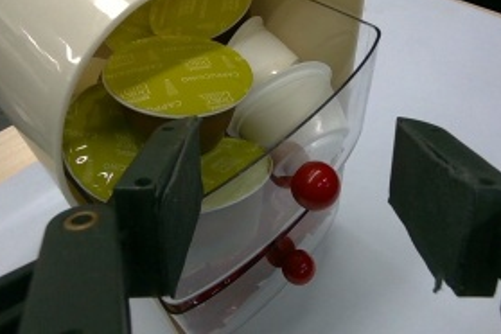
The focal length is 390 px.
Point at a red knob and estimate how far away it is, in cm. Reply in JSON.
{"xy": [316, 185], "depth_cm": 12.4}
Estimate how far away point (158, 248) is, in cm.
7.1
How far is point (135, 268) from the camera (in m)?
0.072
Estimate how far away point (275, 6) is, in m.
0.179
